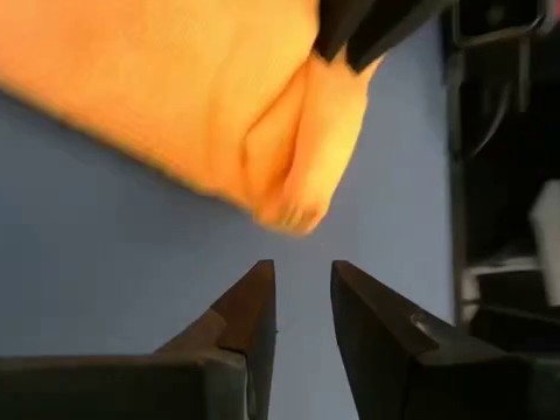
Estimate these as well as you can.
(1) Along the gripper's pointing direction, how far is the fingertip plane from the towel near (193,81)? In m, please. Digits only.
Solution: 0.047
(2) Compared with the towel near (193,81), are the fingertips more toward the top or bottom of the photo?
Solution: bottom
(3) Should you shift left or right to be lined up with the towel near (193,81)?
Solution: left
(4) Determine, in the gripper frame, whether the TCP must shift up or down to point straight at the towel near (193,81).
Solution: up
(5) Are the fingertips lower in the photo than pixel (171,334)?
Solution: no
